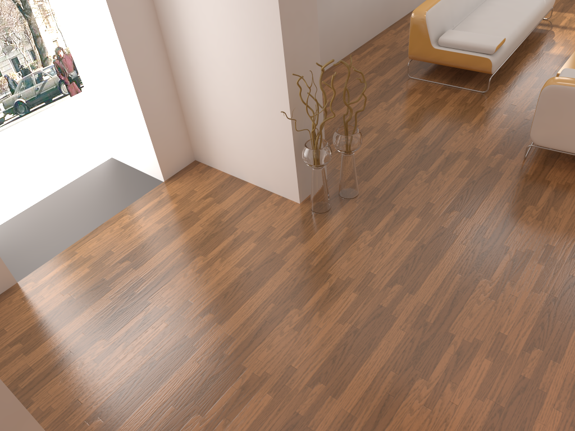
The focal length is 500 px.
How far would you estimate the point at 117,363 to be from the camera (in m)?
2.75

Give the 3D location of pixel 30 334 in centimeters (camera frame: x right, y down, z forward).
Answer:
(-153, 71, 298)

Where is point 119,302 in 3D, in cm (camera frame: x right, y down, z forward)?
(-104, 54, 310)

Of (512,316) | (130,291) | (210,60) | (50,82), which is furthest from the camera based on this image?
(50,82)

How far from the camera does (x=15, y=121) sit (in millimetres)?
5049

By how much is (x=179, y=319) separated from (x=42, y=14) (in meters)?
3.70

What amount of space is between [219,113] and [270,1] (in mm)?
1064

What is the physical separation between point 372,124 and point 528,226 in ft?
5.45

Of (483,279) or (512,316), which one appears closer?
(512,316)

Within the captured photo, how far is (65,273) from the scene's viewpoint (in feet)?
11.0

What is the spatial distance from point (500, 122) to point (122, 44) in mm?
3059

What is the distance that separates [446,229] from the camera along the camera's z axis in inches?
130

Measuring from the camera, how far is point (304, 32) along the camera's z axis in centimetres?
299

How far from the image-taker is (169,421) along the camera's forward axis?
2467mm

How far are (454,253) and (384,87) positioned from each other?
2.31 metres

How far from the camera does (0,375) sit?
2774 millimetres

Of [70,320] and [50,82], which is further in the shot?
[50,82]

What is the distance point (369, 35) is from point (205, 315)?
4156 millimetres

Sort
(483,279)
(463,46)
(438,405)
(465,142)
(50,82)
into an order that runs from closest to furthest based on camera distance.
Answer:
1. (438,405)
2. (483,279)
3. (465,142)
4. (463,46)
5. (50,82)

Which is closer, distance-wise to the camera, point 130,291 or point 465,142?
point 130,291

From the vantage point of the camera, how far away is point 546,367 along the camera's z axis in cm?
249

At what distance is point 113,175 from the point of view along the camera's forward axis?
4508 millimetres

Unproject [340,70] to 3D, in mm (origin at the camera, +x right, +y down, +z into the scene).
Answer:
(556, -1530, 5270)
